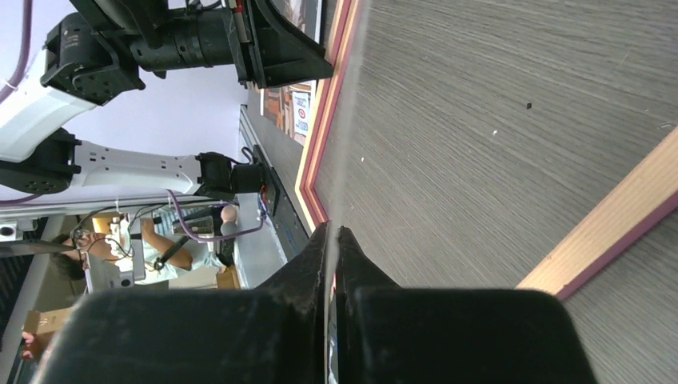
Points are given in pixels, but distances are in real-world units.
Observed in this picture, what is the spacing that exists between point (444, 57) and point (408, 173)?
99 mm

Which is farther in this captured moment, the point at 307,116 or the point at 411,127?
the point at 307,116

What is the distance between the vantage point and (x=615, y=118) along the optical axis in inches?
6.38

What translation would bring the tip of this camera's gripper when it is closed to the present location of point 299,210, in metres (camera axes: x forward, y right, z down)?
(0.424, -0.066, 0.011)

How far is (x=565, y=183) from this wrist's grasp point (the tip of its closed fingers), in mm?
131

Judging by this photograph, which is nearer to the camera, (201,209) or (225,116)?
(225,116)

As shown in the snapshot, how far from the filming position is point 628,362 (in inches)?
6.46

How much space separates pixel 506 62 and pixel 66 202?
105.6cm

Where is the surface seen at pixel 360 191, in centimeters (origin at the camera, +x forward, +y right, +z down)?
(38.6, 2.2, -0.2)

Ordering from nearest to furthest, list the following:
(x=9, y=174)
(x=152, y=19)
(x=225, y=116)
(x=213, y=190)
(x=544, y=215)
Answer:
(x=544, y=215)
(x=152, y=19)
(x=9, y=174)
(x=213, y=190)
(x=225, y=116)

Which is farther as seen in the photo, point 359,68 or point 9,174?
point 9,174

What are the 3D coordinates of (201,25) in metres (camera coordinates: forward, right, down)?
(0.334, -0.136, -0.164)

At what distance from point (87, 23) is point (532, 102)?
1.343 ft

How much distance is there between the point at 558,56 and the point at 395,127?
152 mm

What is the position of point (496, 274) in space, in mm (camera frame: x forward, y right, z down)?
(229, 104, 54)

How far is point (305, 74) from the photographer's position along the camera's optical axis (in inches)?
14.52

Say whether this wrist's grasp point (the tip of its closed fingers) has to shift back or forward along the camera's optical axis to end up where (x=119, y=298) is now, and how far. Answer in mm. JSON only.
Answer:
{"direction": "back", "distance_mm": 116}

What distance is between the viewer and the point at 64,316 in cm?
327.7

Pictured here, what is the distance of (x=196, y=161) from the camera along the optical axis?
0.659 metres

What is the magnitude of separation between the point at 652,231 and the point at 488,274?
0.099 metres

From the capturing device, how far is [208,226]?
48.85 inches

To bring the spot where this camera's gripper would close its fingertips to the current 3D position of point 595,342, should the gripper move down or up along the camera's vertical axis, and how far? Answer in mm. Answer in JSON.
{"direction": "down", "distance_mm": 60}

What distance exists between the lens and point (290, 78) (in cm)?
36.8

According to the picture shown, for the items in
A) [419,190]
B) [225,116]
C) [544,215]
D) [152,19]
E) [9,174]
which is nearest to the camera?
[544,215]

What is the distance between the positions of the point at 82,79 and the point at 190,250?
1.538 m

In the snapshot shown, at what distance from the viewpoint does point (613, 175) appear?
164 millimetres

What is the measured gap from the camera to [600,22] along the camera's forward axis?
0.541 ft
